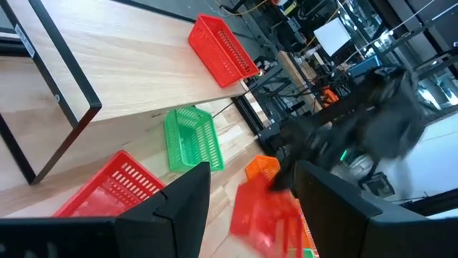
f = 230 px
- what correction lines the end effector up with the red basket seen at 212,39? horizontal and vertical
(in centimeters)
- To face the red basket seen at 212,39 head-on, the hand should translate 4.8 cm to the left and 6.9 cm up.
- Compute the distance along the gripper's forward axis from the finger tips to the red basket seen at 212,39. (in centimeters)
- The fingertips would draw even with the red basket seen at 212,39 after a forward move of 38.2 cm.
